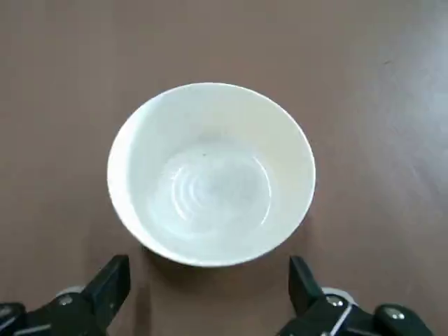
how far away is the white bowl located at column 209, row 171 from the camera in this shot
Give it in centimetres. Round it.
The depth is 20 centimetres.
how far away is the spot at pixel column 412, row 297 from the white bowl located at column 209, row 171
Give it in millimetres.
I'd say 159 millimetres.
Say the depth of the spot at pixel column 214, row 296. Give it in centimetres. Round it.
Roughly 17 centimetres.
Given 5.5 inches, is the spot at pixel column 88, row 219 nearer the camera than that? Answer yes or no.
No.
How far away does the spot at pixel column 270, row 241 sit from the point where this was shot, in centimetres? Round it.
Depth: 14 centimetres.
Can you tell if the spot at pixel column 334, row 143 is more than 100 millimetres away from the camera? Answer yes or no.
Yes.
